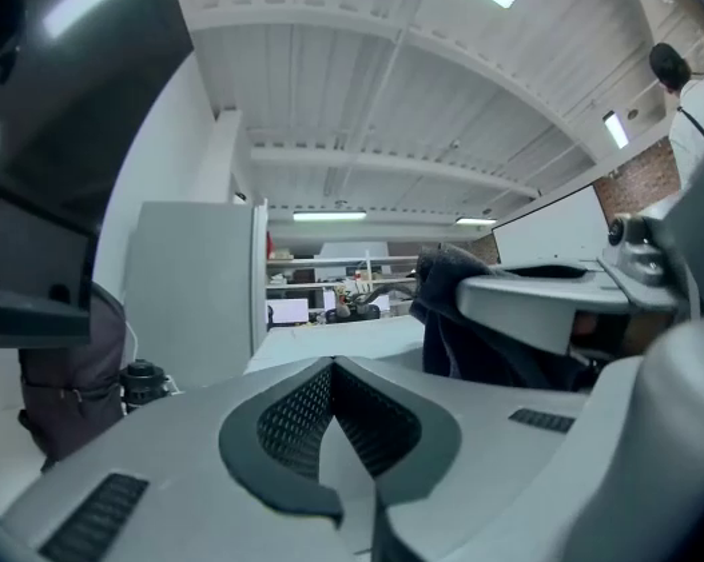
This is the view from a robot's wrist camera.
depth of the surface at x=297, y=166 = 7.6 feet
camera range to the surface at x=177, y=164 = 2.6 feet
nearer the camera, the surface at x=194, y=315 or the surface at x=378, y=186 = The surface at x=194, y=315
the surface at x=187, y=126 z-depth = 2.7 feet
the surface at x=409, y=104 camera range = 5.1 feet
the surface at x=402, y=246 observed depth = 13.8 feet
